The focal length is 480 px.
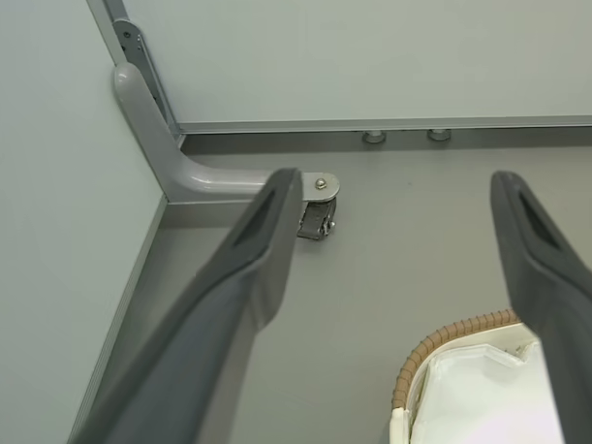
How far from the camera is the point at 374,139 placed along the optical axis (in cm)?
73.7

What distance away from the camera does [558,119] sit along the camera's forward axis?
62.1 centimetres

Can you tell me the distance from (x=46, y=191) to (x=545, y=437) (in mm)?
455

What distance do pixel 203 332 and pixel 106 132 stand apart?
0.44m

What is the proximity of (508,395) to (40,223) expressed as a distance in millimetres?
403

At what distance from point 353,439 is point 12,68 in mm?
425

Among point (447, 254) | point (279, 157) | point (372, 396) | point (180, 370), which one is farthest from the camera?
point (279, 157)

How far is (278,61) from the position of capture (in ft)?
1.94

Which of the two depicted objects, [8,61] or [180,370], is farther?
[8,61]

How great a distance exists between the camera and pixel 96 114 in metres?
0.46

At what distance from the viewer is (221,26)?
56.1 centimetres

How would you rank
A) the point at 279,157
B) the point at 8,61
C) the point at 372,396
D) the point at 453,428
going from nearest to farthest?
1. the point at 8,61
2. the point at 453,428
3. the point at 372,396
4. the point at 279,157

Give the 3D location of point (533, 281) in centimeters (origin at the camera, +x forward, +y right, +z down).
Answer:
(7.7, 4.0, 1.1)

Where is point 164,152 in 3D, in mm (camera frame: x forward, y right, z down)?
(555, -144, -79)

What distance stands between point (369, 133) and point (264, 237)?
0.67 metres

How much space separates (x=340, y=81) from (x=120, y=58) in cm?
26.0

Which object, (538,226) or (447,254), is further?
(447,254)

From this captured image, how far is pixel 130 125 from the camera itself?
520 mm

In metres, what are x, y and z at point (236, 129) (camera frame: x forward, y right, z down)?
(0.691, -0.082, -0.133)

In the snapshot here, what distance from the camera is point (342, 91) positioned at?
2.031 feet

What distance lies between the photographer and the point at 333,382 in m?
0.52

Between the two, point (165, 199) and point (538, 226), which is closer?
point (538, 226)

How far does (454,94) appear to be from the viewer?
604 mm
